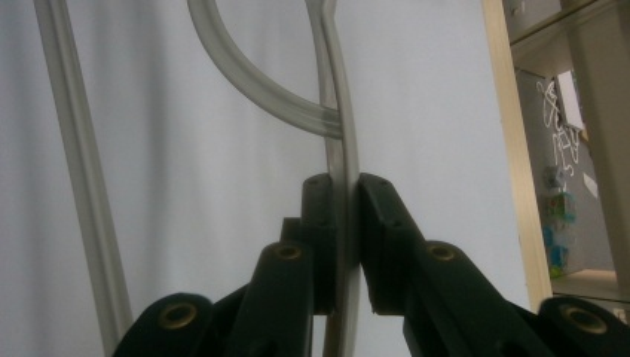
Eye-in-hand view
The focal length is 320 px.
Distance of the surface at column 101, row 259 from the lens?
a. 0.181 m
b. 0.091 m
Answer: a
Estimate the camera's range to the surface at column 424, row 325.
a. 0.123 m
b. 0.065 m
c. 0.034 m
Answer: b
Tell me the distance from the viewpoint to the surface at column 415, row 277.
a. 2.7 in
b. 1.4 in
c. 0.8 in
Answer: a
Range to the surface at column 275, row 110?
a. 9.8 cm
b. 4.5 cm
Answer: a
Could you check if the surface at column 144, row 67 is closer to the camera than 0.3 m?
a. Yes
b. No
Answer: a
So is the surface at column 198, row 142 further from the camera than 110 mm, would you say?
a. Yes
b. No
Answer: a
